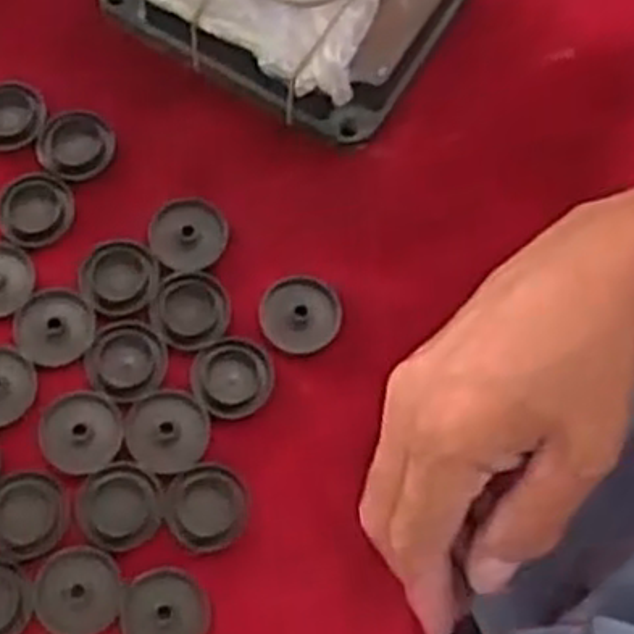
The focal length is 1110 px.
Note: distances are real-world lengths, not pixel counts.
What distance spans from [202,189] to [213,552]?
6.11 inches

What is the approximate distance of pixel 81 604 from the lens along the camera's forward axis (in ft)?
1.39

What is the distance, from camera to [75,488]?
1.434ft

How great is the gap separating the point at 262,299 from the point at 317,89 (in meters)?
0.09

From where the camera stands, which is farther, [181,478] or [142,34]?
[142,34]

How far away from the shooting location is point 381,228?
484mm

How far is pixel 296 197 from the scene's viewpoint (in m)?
0.48

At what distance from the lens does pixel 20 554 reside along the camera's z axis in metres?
0.43

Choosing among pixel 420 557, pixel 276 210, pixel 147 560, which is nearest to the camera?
pixel 420 557

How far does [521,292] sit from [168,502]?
0.16 meters

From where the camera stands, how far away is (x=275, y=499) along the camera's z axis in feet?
1.46

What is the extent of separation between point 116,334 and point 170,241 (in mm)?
47

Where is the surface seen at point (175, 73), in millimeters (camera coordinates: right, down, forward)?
(-66, -113, 504)

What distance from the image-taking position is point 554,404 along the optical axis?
0.37 metres

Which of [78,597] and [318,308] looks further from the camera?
[318,308]

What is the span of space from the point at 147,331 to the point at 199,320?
0.072 ft

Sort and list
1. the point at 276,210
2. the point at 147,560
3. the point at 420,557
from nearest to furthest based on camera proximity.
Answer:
the point at 420,557
the point at 147,560
the point at 276,210

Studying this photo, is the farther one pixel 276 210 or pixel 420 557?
pixel 276 210

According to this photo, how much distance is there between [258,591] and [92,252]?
15.6 cm

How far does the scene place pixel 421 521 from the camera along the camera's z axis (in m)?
0.38

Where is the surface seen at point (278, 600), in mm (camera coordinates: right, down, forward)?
(-15, 109, 433)

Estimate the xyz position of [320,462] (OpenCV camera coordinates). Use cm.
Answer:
(0.1, 5.8, 44.9)

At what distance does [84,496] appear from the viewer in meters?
0.44
